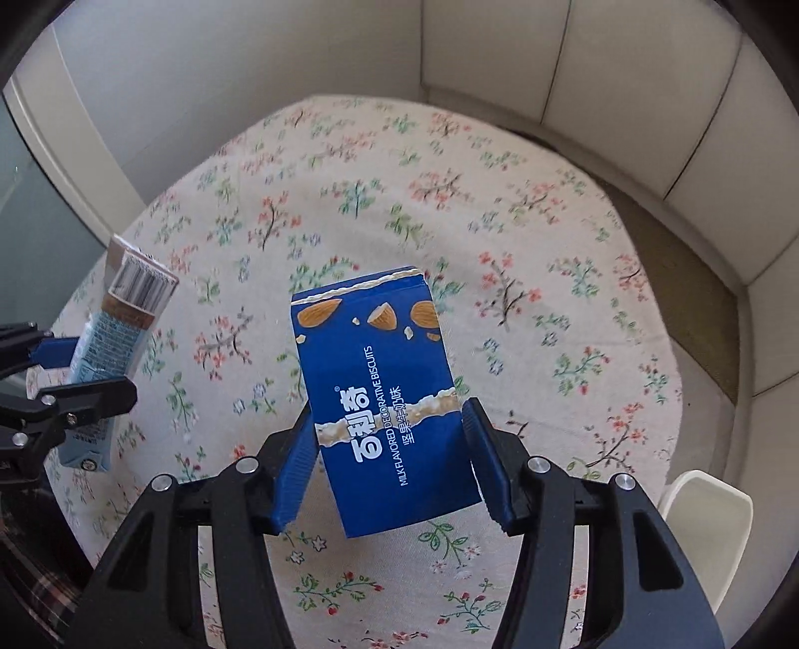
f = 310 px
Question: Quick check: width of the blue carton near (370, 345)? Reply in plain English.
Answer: Somewhere near 5.4 centimeters.

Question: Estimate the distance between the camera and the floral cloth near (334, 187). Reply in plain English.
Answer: Looks like 25.6 centimeters.

